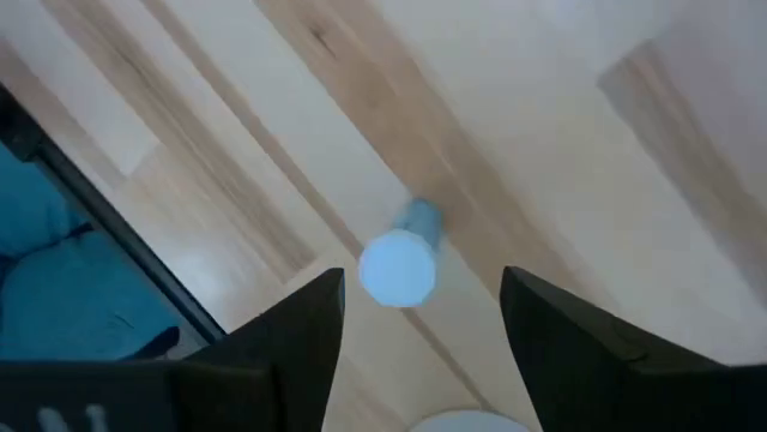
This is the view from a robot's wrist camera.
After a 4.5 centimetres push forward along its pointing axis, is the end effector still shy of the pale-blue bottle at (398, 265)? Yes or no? no
